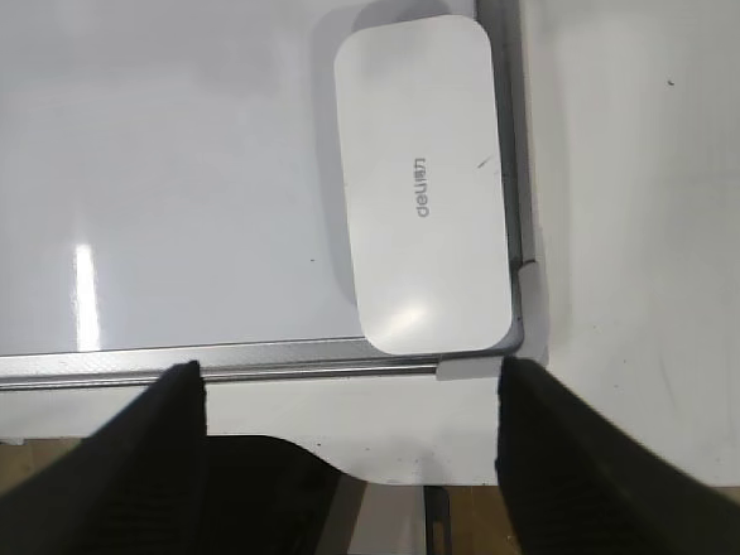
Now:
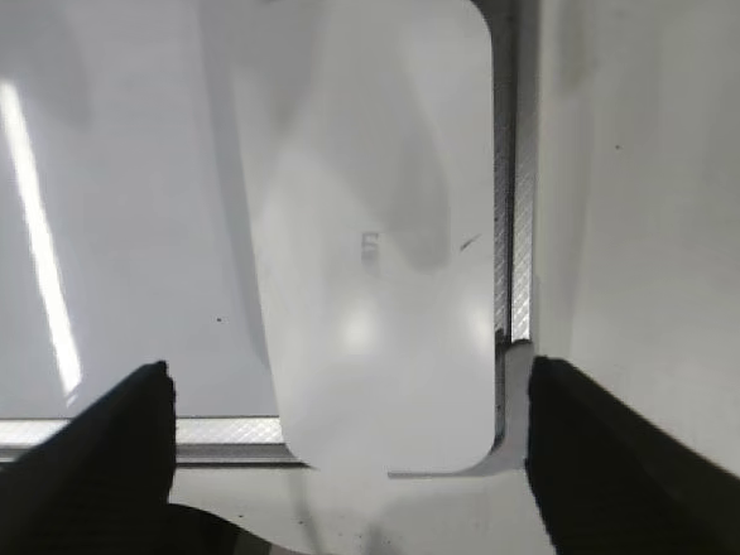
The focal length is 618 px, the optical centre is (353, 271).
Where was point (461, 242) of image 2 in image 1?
[478, 163]
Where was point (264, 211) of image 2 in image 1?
[351, 151]
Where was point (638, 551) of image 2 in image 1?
on the gripper
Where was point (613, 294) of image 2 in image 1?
[598, 233]
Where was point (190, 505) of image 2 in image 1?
[278, 433]
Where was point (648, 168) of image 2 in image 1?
[610, 139]
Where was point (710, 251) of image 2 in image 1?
[664, 197]
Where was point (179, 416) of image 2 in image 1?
[278, 343]
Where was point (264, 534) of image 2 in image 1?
[339, 464]
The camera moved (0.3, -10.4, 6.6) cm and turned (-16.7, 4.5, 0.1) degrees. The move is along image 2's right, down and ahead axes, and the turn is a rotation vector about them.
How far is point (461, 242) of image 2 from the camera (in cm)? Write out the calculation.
Match in image 1: (478, 163)
Lens distortion: small
Without the rotation = (478, 163) rotated by (16.7, -4.5, -0.1) degrees = (437, -36)
Parallax in y = -36 - 242 = -278 px
Pixels from centre = -36 - 271 = -307 px
Depth = (focal length · move down - pixels from centre · move ahead) / parallax = (618 · (-10.4) - (-307) · 6.6) / (-278) = (-6427.2 - (-2026.2)) / (-278) = -4401 / (-278) = 15.8 cm
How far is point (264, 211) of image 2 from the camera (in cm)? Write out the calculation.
Match in image 1: (351, 151)
Lens distortion: small
Without the rotation = (351, 151) rotated by (16.7, -4.5, -0.1) degrees = (299, -54)
Parallax in y = -54 - 211 = -265 px
Pixels from centre = -54 - 271 = -325 px
Depth = (focal length · move down - pixels from centre · move ahead) / parallax = (618 · (-10.4) - (-325) · 6.6) / (-265) = (-6427.2 - (-2145)) / (-265) = -4282.2 / (-265) = 16.2 cm
